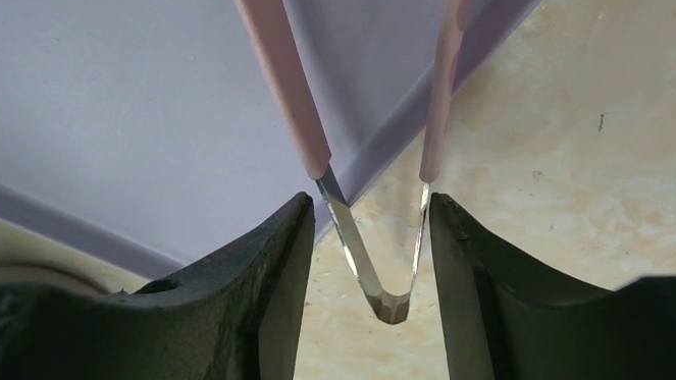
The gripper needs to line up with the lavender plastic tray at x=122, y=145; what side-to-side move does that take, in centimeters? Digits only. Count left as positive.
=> 10.4
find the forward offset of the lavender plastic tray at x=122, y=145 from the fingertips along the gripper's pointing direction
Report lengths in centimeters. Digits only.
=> 3.3
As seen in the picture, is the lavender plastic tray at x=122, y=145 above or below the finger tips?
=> above
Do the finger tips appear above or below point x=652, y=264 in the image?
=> above
